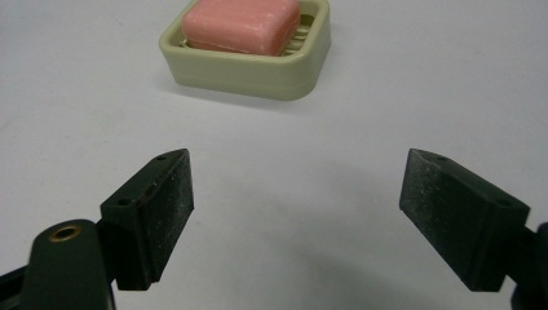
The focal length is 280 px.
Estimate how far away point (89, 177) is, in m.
0.19
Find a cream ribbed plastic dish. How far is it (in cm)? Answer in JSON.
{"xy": [259, 71], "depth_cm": 19.0}
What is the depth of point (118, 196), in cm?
6.8
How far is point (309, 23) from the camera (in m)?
0.23
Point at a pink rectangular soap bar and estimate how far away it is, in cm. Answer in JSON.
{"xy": [242, 23], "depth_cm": 19.0}
